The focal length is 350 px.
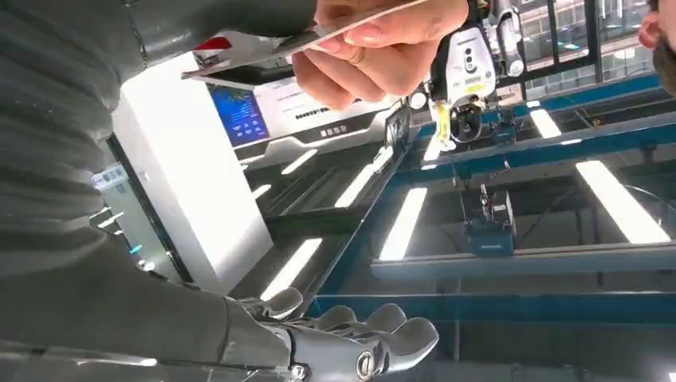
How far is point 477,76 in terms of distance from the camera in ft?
6.19

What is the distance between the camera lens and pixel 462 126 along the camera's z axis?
6.998ft
